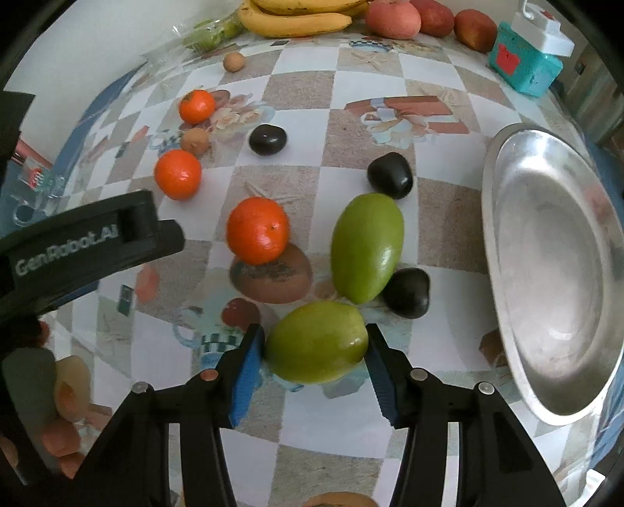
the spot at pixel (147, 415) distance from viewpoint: 5.0 centimetres
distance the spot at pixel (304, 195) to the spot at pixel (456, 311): 12.1 centimetres
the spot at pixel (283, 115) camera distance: 17.0 centimetres
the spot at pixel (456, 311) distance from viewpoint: 12.3 centimetres
